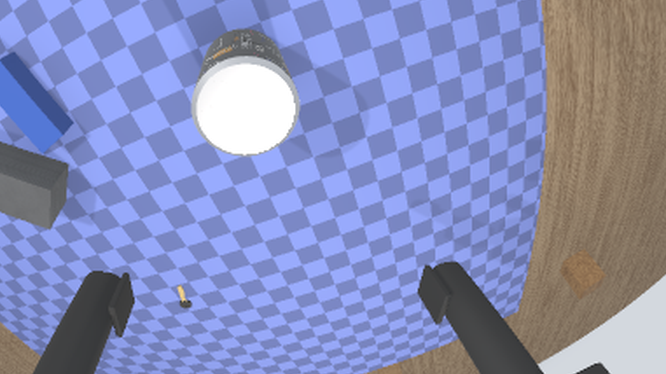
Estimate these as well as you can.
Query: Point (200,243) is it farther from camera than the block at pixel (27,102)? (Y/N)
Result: Y
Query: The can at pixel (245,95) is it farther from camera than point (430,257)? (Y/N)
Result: N
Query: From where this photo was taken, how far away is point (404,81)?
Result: about 37.3 centimetres
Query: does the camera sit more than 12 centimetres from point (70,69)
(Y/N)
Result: Y
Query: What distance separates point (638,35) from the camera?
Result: about 151.1 centimetres
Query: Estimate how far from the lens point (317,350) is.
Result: about 63.0 centimetres
